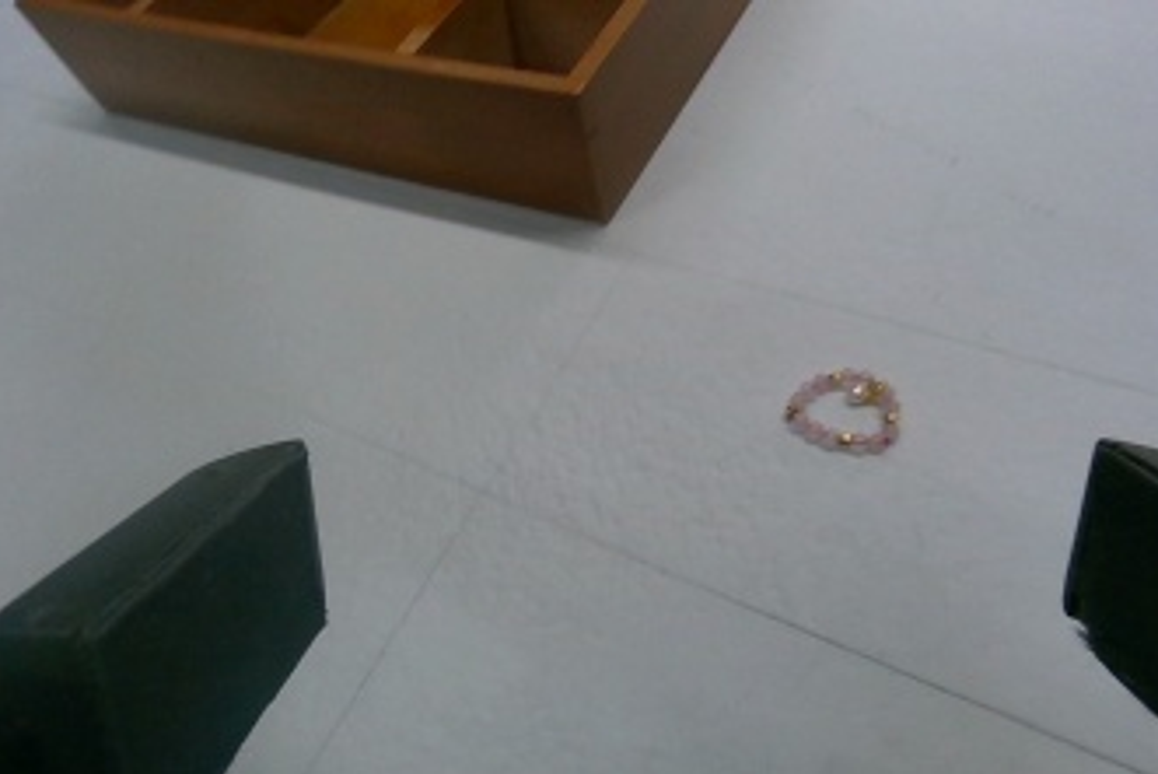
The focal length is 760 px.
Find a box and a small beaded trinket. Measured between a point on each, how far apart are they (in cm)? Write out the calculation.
Box: at (505, 99), depth ≈ 22.4 cm
Small beaded trinket: at (865, 394), depth ≈ 20.4 cm
Difference across the image ≈ 13.3 cm
Depth difference = 22.4 - 20.4 = 2.0 cm
Straight-line distance = √(difference across the image² + depth difference²) = √(13.3² + 2.0²) = 13.4 cm
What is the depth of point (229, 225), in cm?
28.4
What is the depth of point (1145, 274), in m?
0.211
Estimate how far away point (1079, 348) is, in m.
0.202
